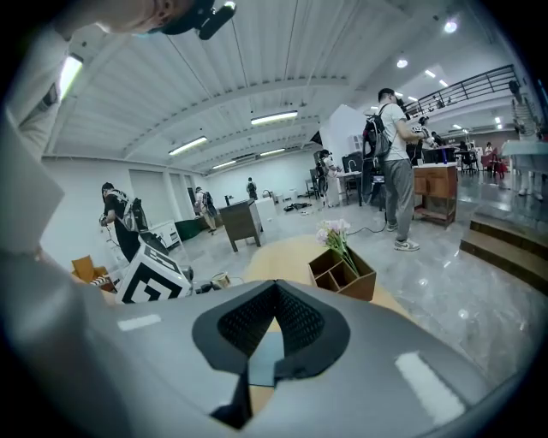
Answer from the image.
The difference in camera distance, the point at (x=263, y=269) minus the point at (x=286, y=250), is -0.14 metres.
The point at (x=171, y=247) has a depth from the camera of 3.20 metres.
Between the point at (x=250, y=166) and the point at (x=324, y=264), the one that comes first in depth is the point at (x=324, y=264).
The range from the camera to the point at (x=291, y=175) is 4.95 metres.
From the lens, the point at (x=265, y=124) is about 3.40 metres away.
